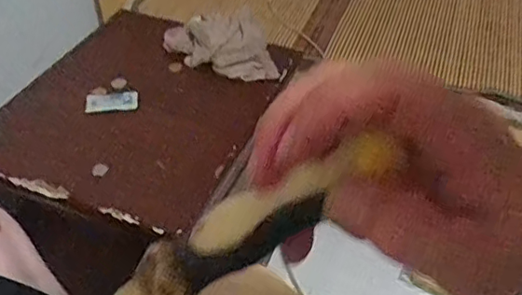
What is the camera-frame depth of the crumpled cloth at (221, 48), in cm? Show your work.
Edge pixels: (165, 50), (265, 36)
Physical size across the line of sight ≈ 14.6 cm
Size in pixels = √((265 - 165)² + (50 - 36)²) = 101 px
Focal length ≈ 560 px
Distance = focal length · physical size / size in pixels = 560 · 14.6 / 101 = 81.0 cm
